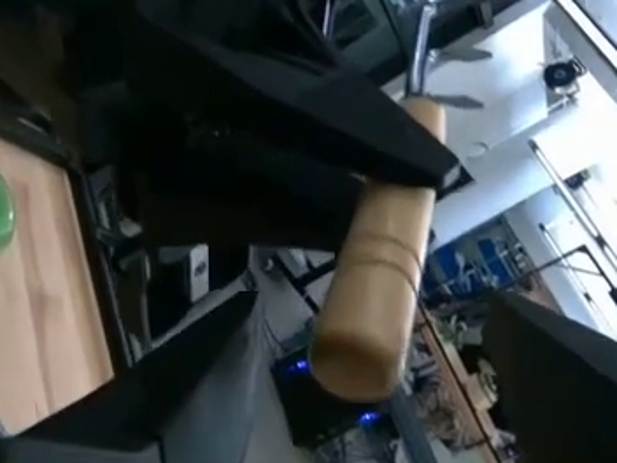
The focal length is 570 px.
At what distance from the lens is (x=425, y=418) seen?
3.187 m

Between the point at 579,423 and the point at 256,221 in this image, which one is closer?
the point at 579,423

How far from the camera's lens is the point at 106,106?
15.6cm

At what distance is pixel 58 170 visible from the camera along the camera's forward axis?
71.2cm

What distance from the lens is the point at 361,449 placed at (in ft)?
10.870

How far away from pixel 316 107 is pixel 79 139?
7.3cm

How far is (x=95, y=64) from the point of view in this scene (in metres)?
0.150

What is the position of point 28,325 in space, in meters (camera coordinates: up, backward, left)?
(-0.087, -0.540, 0.260)

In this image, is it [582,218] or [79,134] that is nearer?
[79,134]

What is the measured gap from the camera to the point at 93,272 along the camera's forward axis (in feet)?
2.190

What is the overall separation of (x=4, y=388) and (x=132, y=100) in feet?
1.354

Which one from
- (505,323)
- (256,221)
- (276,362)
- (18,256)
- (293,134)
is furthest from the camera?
(276,362)

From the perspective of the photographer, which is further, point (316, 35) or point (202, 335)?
point (316, 35)

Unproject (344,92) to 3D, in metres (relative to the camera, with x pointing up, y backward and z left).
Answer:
(0.032, -0.131, -0.009)

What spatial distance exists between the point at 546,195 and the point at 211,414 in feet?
16.895

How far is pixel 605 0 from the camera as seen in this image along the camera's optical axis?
411.1cm

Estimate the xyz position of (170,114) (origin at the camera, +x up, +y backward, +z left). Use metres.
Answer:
(0.033, -0.162, 0.039)

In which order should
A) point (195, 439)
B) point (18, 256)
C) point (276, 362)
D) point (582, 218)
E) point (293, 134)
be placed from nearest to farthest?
point (195, 439), point (293, 134), point (18, 256), point (276, 362), point (582, 218)

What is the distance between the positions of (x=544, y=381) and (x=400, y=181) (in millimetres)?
55

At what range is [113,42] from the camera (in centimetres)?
15.0

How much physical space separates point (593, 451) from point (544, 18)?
5.309 meters

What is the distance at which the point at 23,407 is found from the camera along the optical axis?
0.487 meters
